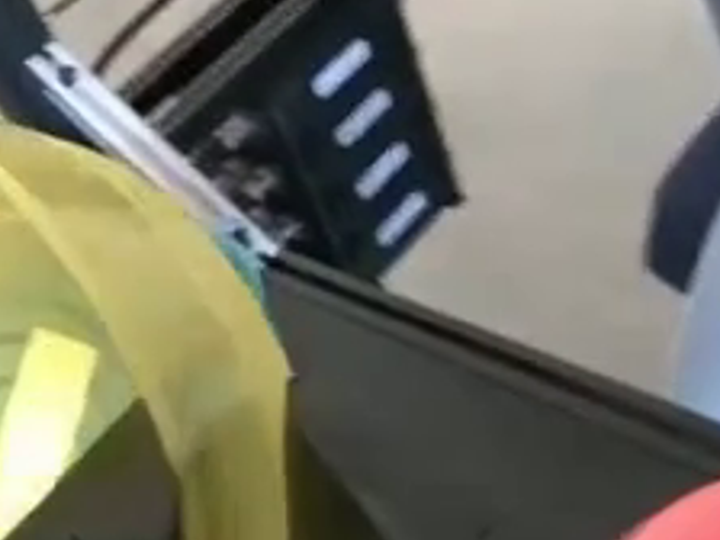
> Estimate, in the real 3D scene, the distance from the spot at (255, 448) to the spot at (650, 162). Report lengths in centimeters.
approximately 146.7cm
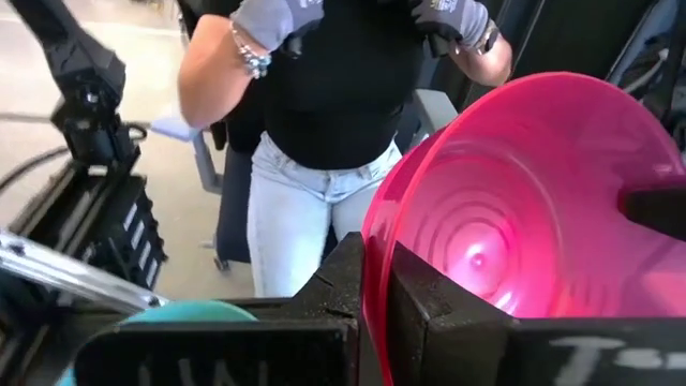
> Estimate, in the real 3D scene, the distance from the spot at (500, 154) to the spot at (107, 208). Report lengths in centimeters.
approximately 44.9cm
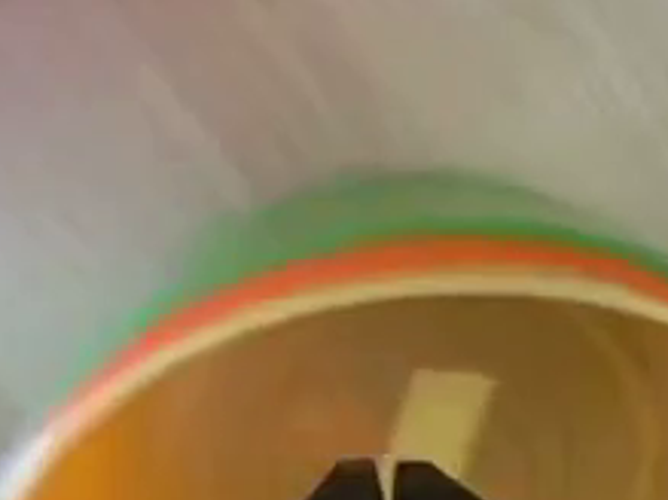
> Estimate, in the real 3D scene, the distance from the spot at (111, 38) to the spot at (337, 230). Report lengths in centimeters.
approximately 4.5cm
